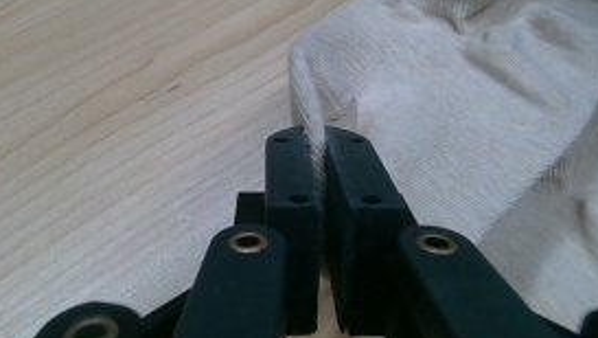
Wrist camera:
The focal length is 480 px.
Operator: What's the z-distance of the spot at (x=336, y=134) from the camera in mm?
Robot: The depth is 108 millimetres.
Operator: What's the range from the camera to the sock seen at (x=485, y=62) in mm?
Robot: About 159 millimetres from the camera.
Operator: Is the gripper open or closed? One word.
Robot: Closed
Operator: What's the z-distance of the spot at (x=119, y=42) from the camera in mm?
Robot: Maybe 217 millimetres.
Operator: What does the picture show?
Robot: A black robot gripper pinches a fold of whitish knitted fabric on a light wood-grain surface.
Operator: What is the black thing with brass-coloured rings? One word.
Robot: Gripper
